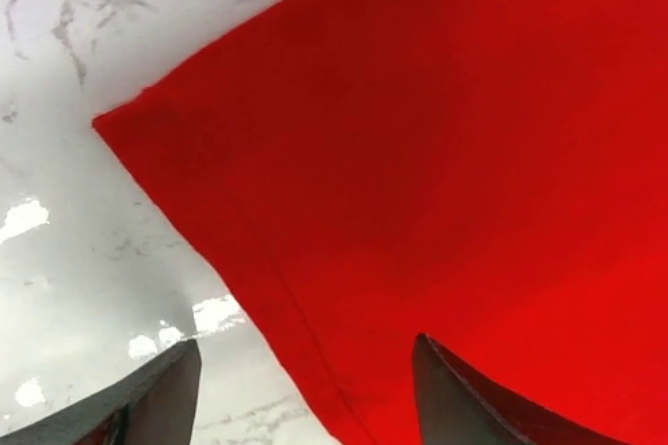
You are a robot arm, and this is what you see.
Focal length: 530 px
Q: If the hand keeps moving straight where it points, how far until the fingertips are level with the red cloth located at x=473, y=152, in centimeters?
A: Roughly 3.5 centimeters ahead of the tips.
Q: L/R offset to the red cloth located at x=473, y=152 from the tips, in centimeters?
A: Best guess: 4.5 centimeters to the right.
